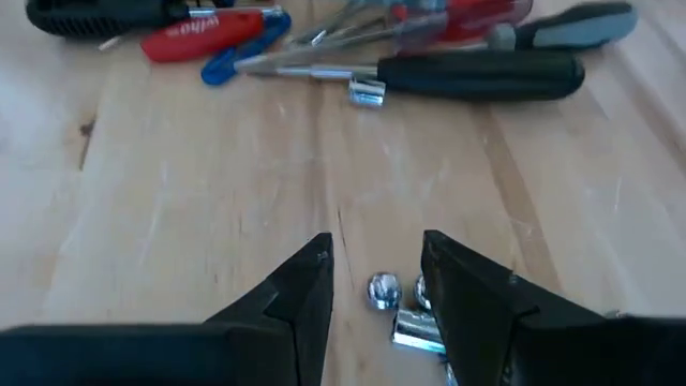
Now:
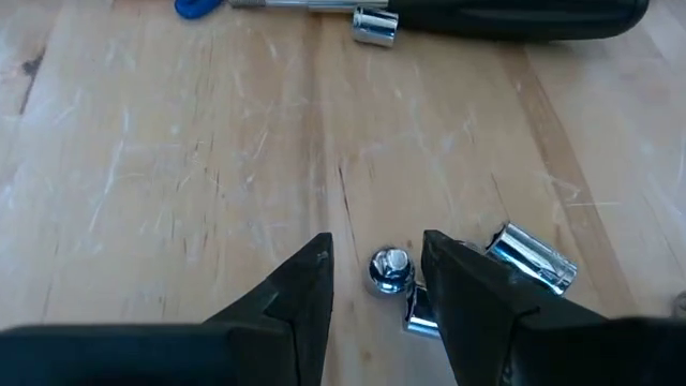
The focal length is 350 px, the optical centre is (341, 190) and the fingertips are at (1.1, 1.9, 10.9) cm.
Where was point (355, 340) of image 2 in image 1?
[352, 351]
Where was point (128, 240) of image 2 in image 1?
[170, 274]
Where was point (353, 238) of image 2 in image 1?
[349, 270]
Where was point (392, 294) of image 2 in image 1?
[386, 309]
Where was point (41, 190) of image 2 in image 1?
[99, 233]
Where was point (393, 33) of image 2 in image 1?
[381, 99]
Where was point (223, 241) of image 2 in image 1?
[246, 275]
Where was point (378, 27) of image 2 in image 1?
[369, 94]
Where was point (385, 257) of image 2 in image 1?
[379, 281]
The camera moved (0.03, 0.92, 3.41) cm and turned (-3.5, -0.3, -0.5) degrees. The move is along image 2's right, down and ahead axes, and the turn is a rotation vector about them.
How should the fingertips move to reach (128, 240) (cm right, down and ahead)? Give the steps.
In image 1: (170, 274)
Lens distortion: small
Corrected for the turn = (170, 274) rotated by (3.5, 0.3, 0.5) degrees = (174, 250)
Disparity in x = 174 - 128 = 46 px
Pixels from centre = 174 - 341 = -167 px
Depth = (focal length * move right - pixels from centre * move ahead) / disparity = (350 * 0.03 - (-167) * 3.41) / 46 = (10.5 - (-569.47)) / 46 = 579.97 / 46 = 12.6 cm
Right of the camera = (x - centre x) * depth / focal length = (128 - 341) * 12.6 / 350 = -7.7 cm
Down from the camera = (y - centre y) * depth / focal length = (240 - 190) * 12.6 / 350 = 1.8 cm
From the fingertips = (right, down, depth) - fingertips = (-7.7, 1.8, 12.6) - (1.1, 1.9, 10.9) = (-8.8, -0.1, 1.7) cm
If I closed now, would that point be between the fingertips? no
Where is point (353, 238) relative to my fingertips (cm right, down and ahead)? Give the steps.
In image 1: (349, 270)
Lens distortion: small
Corrected for the turn = (349, 270) rotated by (3.5, 0.3, 0.5) degrees = (350, 248)
Disparity in y = 248 - 238 = 10 px
Pixels from centre = 248 - 190 = 58 px
Depth = (focal length * move down - pixels from centre * move ahead) / disparity = (350 * 0.92 - 58 * 3.41) / 10 = (322 - 197.78) / 10 = 124.22 / 10 = 12.4 cm
Right of the camera = (x - centre x) * depth / focal length = (353 - 341) * 12.4 / 350 = 0.4 cm
Down from the camera = (y - centre y) * depth / focal length = (238 - 190) * 12.4 / 350 = 1.7 cm
From the fingertips = (right, down, depth) - fingertips = (0.4, 1.7, 12.4) - (1.1, 1.9, 10.9) = (-0.7, -0.2, 1.5) cm
If I closed now, would that point be between the fingertips? maybe
